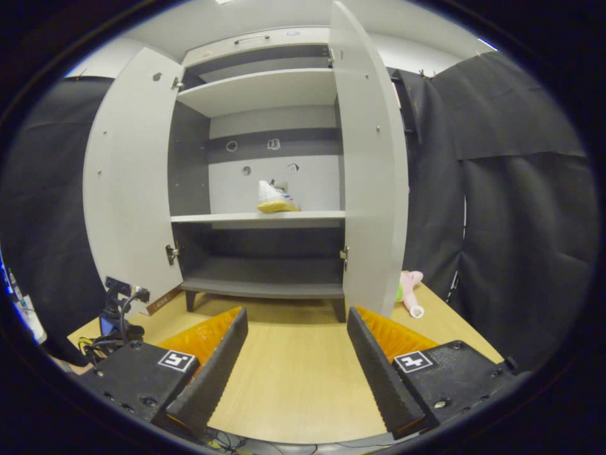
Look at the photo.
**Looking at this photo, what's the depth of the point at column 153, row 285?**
0.371m.

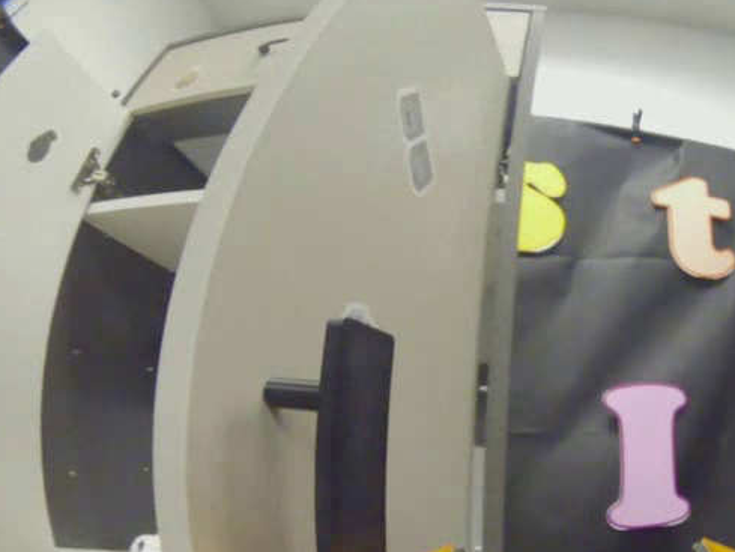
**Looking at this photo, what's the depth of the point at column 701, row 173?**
0.919m.

